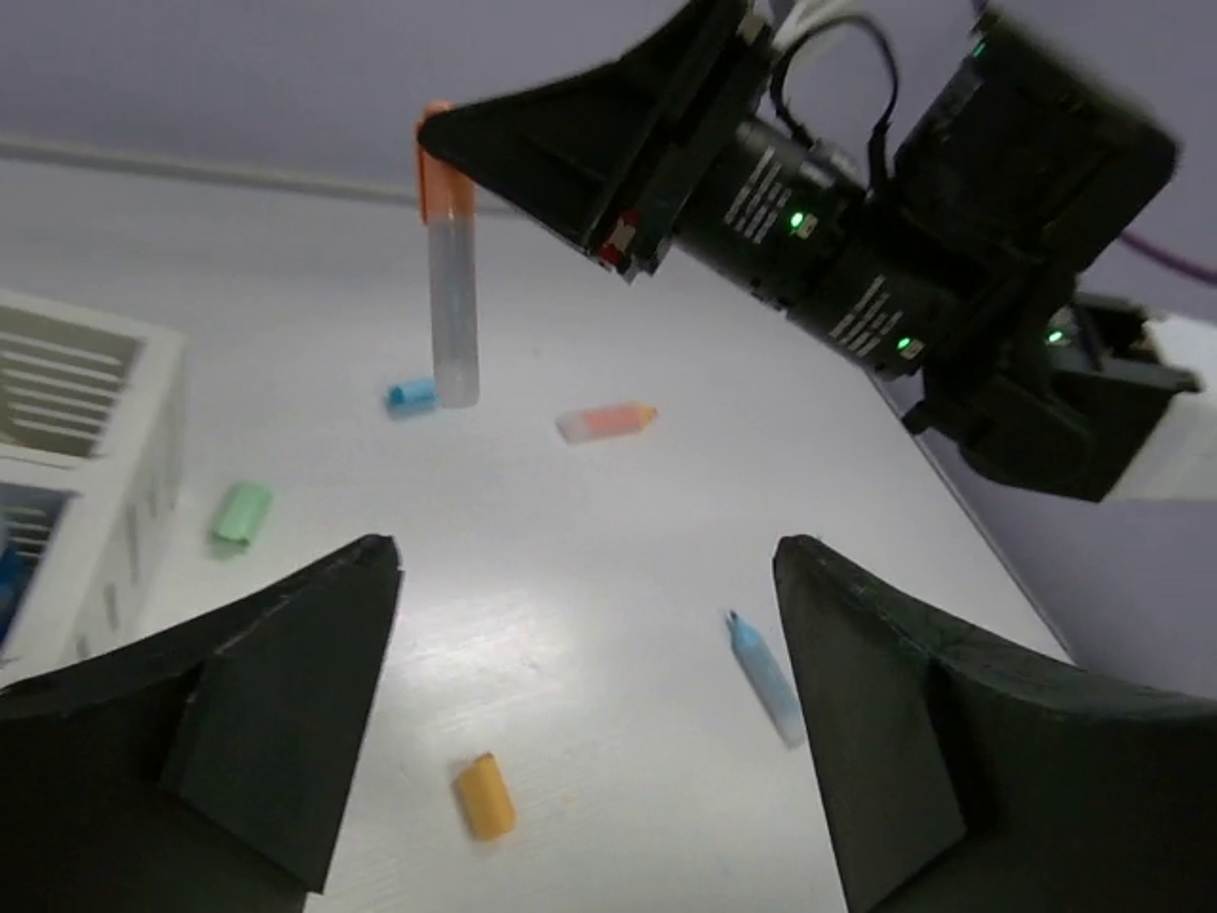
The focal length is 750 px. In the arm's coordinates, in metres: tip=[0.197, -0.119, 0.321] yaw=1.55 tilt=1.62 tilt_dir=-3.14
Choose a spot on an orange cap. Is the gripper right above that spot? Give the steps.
Orange cap: pixel (445, 191)
Spot straight below the gripper: (331, 890)
Gap right in the image ≈ -0.045 m (measured in the arm's xy plane; from this camera angle, the point appears right of the landing spot)
Gap up in the image ≈ 0.183 m
Image right, in the arm's axes = (cos(yaw), sin(yaw)) = (cos(1.55), sin(1.55)) = (0.021, 1.000)
Image up, in the arm's axes = (-sin(yaw), cos(yaw)) = (-1.000, 0.021)
Move = gap right · image right + gap up · image up = -0.045 · (0.021, 1.000) + 0.183 · (-1.000, 0.021) = (-0.184, -0.041) m
Target = tip + move = (0.197, -0.119) + (-0.184, -0.041) = (0.013, -0.160) m
Length of the move = √((-0.184)² + (-0.041)²) = 0.189 m
Lined up (within 0.02 m)? 0.189 ≥ 0.02, so no
